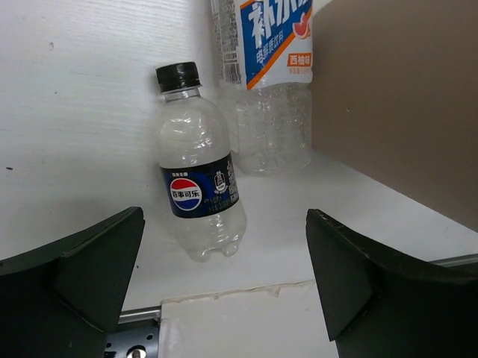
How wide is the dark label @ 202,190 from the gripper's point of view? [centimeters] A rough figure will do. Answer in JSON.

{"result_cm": 5}

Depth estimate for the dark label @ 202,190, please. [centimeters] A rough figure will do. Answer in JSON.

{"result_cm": 22}

